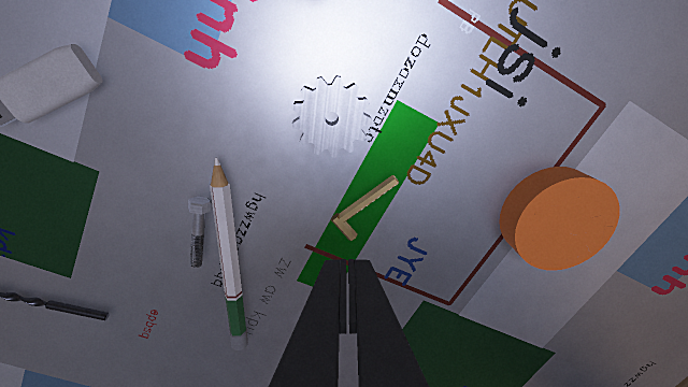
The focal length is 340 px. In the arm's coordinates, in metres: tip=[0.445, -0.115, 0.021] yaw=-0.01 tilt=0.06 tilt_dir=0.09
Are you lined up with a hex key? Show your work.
Hex key: at (360, 205)
Going straight down, the gripper lands at: (341, 216)
Error right in the image: about 0.010 m
Error up in the image: about 0.006 m
Image right, in the arm's axes = (cos(yaw), sin(yaw)) = (cos(-0.01), sin(-0.01)) = (1.000, -0.010)
Image up, in the arm's axes = (-sin(yaw), cos(yaw)) = (0.010, 1.000)
Move = error right * image right + error up * image up = 0.010 * (1.000, -0.010) + 0.006 * (0.010, 1.000) = (0.010, 0.006) m
Goal = tip + move = (0.445, -0.115) + (0.010, 0.006) = (0.455, -0.109) m
Distance to move = sqrt(0.010^2 + 0.006^2) = 0.012 m
Lined up (within 0.02 m)? 0.012 < 0.02, so yes
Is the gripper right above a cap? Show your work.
Cap: at (559, 217)
Going straight down, the gripper lands at: (341, 216)
Error right in the image: about 0.107 m
Error up in the image: about 0.002 m
Image right, in the arm's axes = (cos(yaw), sin(yaw)) = (cos(-0.01), sin(-0.01)) = (1.000, -0.010)
Image up, in the arm's axes = (-sin(yaw), cos(yaw)) = (0.010, 1.000)
Move = error right * image right + error up * image up = 0.107 * (1.000, -0.010) + 0.002 * (0.010, 1.000) = (0.107, 0.001) m
Goal = tip + move = (0.445, -0.115) + (0.107, 0.001) = (0.552, -0.114) m
Distance to move = sqrt(0.107^2 + 0.001^2) = 0.107 m
Lined up (within 0.02 m)? 0.107 >= 0.02, so no
